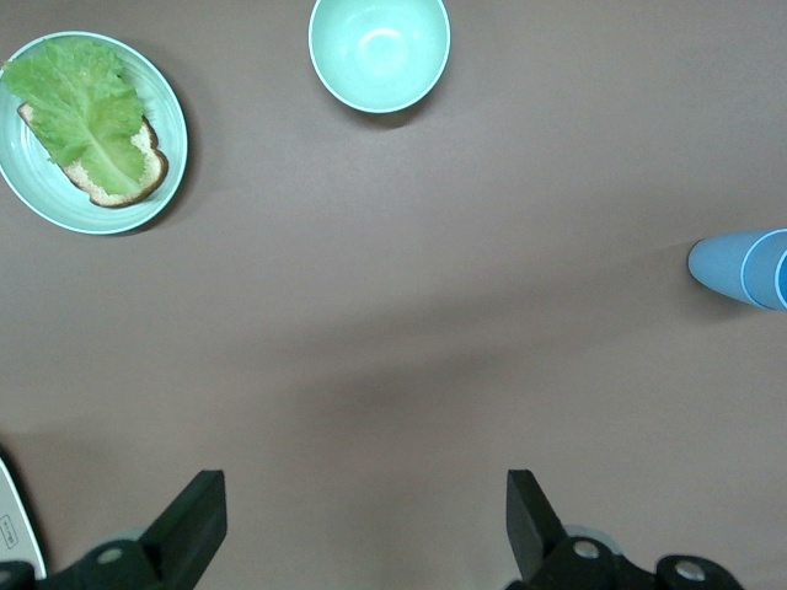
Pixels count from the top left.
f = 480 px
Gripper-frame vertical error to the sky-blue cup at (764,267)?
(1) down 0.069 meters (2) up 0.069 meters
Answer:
(2)
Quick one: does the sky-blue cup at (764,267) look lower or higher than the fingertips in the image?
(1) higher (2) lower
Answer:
(1)
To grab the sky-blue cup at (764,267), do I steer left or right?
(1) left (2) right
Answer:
(2)
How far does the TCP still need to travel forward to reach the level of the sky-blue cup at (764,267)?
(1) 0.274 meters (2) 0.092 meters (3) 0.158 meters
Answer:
(1)
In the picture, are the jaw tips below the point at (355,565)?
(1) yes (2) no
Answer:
(2)
